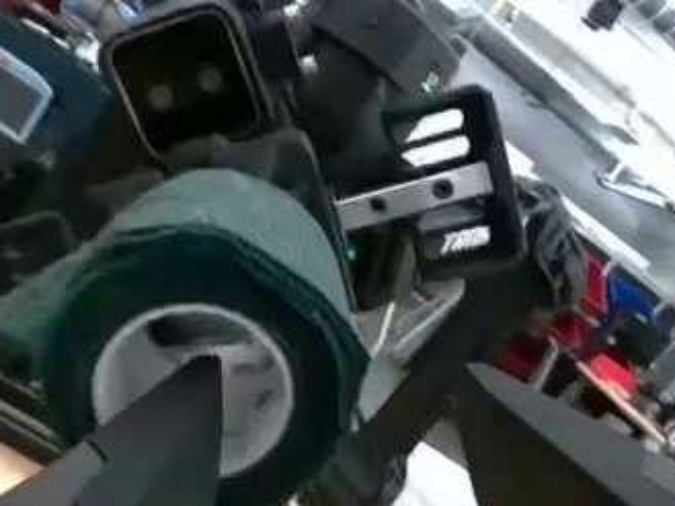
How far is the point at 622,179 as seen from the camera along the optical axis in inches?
188.99

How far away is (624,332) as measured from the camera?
4455 millimetres

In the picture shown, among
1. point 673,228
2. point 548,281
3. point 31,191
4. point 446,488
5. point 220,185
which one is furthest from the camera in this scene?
point 673,228

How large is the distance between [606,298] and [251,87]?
4.754 metres

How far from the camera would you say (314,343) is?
9.9cm

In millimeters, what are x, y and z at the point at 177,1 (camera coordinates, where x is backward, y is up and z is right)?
(-215, 82, -53)

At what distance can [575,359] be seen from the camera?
4099mm

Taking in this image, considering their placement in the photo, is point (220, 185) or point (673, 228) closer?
point (220, 185)

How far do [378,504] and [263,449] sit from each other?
552mm

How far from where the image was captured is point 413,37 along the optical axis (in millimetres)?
265

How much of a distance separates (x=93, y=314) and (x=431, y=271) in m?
0.133

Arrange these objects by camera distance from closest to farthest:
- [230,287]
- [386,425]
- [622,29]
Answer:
[230,287], [386,425], [622,29]

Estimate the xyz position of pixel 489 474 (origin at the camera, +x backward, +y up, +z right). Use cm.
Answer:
(-9.3, -3.1, 2.1)

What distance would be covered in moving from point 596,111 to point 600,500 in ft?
16.260

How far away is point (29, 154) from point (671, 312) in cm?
428.0

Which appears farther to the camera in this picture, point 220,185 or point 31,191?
point 31,191

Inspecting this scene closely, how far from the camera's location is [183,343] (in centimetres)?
10.8

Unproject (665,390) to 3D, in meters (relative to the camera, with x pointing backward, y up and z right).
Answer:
(-4.183, -0.845, 1.994)

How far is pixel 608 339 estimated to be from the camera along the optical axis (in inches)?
175.46

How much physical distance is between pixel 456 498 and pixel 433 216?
1.845m

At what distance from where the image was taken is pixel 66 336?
0.095 meters

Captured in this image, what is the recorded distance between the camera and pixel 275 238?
4.10 inches
